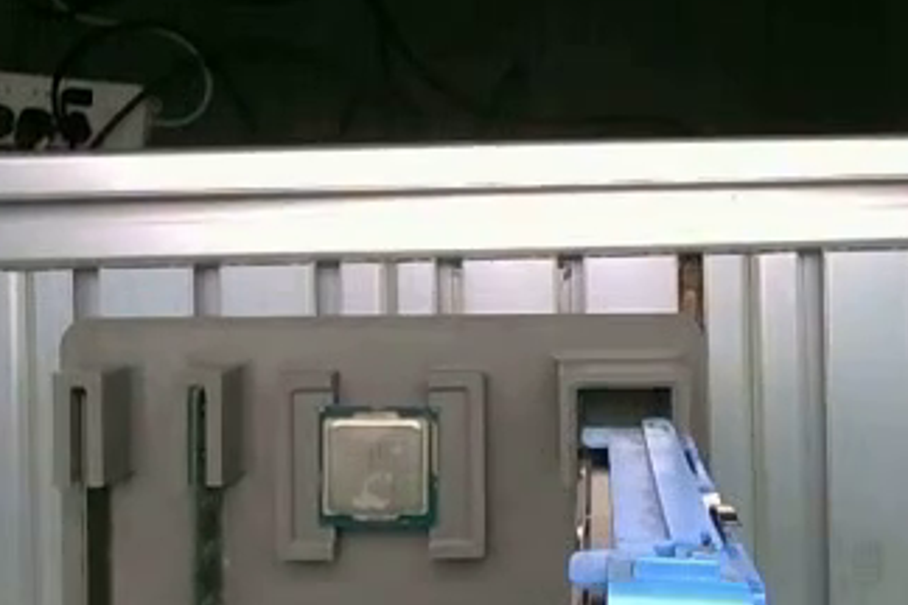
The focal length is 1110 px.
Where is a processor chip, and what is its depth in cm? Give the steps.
Position in the image: (374, 449)
Opposite edges: (378, 410), (378, 525)
Apparent size = 525 - 410 = 115 px
Physical size ≈ 3.6 cm
Distance = focal length * physical size / apparent size = 1110 * 3.6 / 115 = 34.7 cm
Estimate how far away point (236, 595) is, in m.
0.35
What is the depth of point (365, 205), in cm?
36.6
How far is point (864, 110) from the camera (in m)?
1.20
